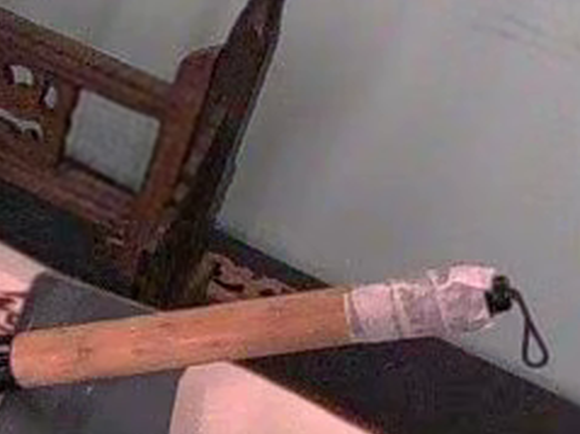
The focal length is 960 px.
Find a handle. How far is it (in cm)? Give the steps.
Location: (442, 301)
Edges: (14, 362), (489, 294)
Size in the image = sqrt((489 - 14)^2 + (362 - 294)^2) = 480 px
Actual size ≈ 11.2 cm
Depth = focal length * actual size / size in the image = 960 * 11.2 / 480 = 22.4 cm
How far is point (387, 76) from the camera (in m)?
0.418
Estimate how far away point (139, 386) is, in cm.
25.6
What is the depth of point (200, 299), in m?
0.400
